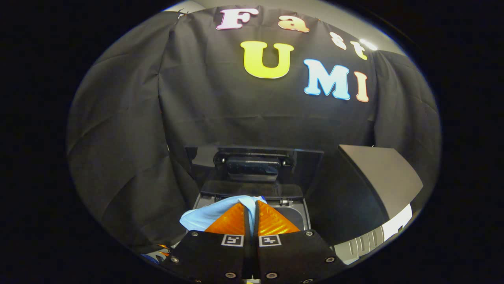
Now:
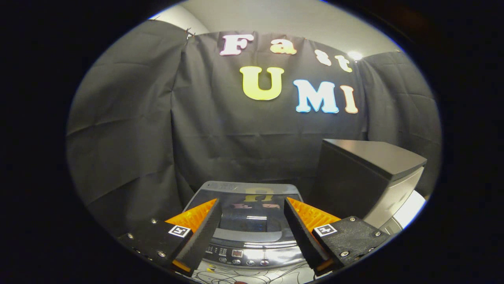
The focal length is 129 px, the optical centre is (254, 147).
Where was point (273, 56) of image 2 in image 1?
[281, 32]
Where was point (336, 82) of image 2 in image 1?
[350, 67]
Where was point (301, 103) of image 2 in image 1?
[311, 84]
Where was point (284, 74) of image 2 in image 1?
[294, 52]
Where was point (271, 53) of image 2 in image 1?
[279, 29]
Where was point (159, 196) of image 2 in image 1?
[159, 191]
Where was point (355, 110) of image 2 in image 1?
[366, 99]
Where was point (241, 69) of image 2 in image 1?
[243, 44]
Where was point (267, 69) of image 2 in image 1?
[274, 45]
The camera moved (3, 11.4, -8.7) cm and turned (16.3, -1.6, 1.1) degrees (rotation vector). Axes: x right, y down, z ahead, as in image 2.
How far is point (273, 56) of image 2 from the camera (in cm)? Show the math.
Same point in image 1: (281, 32)
Lens distortion: too large to triangulate
Depth by eye ≈ 78.0 cm
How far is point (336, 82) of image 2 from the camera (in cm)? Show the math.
Same point in image 1: (350, 67)
Lens distortion: too large to triangulate
Depth by eye ≈ 81.7 cm
